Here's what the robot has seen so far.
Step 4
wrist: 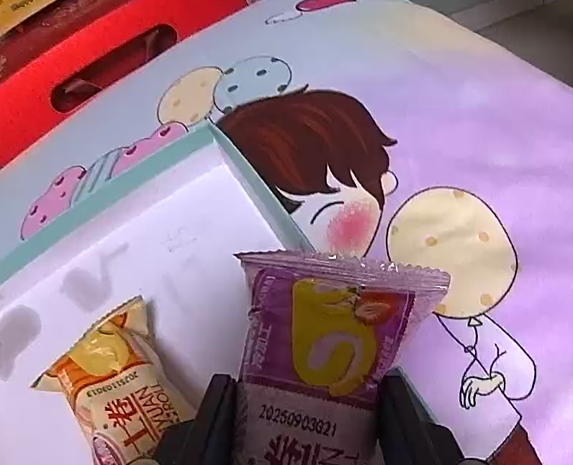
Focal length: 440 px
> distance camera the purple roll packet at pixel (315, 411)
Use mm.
101 mm
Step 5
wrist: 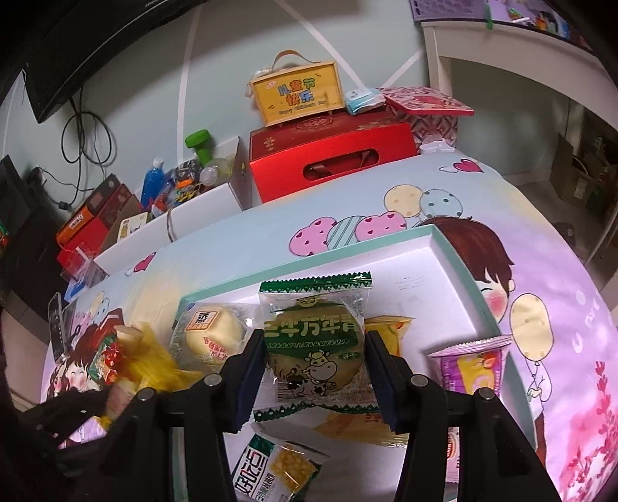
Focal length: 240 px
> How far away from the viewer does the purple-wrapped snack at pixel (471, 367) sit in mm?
121 mm
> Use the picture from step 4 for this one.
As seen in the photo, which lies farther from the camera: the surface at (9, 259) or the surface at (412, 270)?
the surface at (9, 259)
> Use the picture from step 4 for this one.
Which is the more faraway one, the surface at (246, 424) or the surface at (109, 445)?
the surface at (109, 445)
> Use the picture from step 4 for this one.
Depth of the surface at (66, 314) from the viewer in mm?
224 mm
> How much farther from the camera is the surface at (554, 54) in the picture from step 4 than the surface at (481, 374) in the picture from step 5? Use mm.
819 mm
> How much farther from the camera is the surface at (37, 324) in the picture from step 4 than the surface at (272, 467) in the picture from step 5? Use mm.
106 mm
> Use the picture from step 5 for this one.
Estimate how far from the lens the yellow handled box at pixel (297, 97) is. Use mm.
438 mm
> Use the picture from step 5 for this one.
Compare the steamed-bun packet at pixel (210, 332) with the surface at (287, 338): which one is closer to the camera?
the surface at (287, 338)
